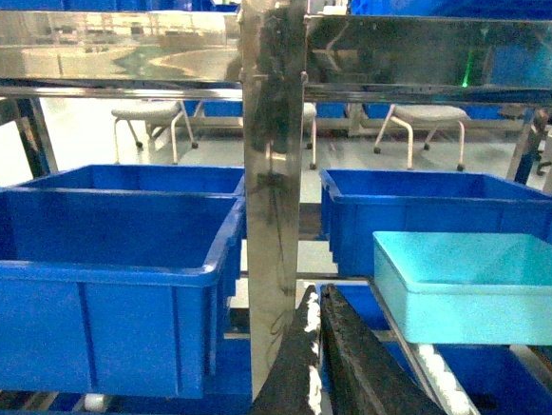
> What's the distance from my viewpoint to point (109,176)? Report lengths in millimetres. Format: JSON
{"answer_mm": 1127}
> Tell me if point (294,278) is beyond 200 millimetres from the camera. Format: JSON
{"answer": true}
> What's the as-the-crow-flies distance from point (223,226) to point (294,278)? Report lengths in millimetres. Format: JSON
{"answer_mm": 280}
